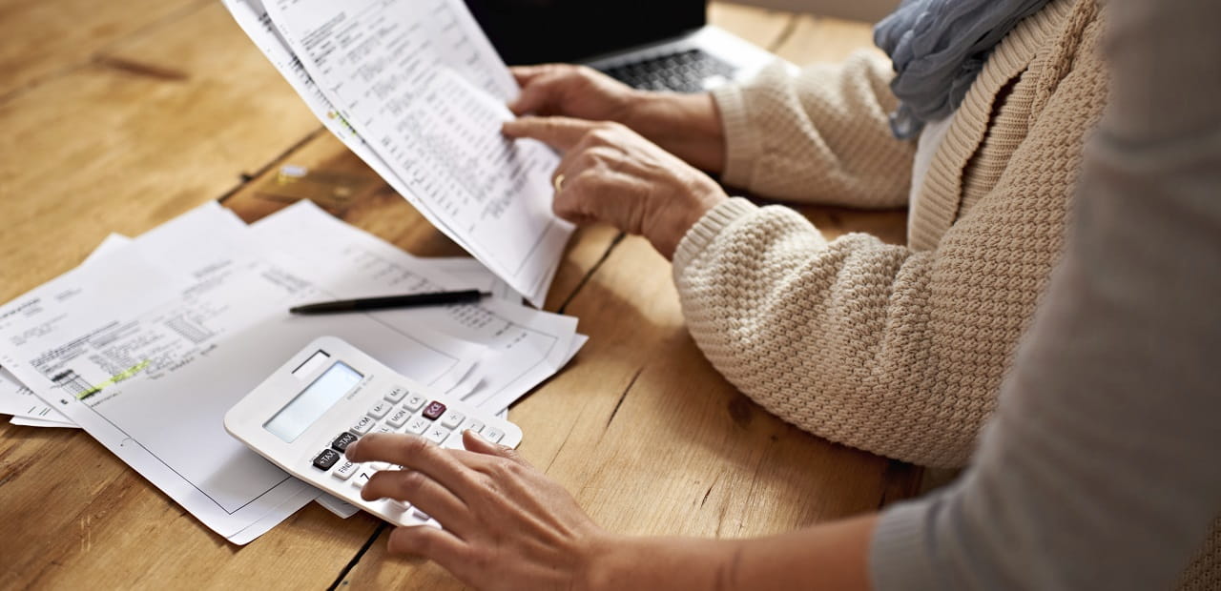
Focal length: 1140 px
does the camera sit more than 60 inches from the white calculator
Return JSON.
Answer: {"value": false}
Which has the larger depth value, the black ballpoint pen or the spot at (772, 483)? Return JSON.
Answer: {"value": "black ballpoint pen"}
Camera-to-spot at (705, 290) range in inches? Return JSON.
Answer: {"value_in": 29.4}
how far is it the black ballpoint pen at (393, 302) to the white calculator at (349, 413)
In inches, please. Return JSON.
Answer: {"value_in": 4.9}
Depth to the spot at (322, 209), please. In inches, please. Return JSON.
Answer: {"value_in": 36.1}
